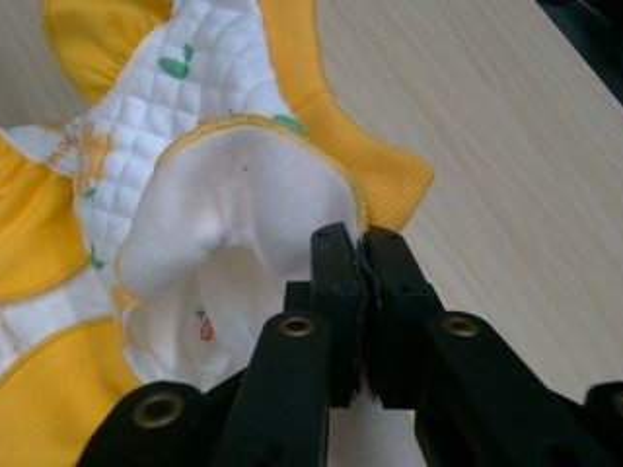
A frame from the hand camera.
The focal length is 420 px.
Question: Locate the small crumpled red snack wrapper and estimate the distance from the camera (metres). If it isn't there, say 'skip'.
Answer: skip

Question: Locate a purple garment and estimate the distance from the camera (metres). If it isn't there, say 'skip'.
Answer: skip

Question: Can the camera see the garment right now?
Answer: Yes

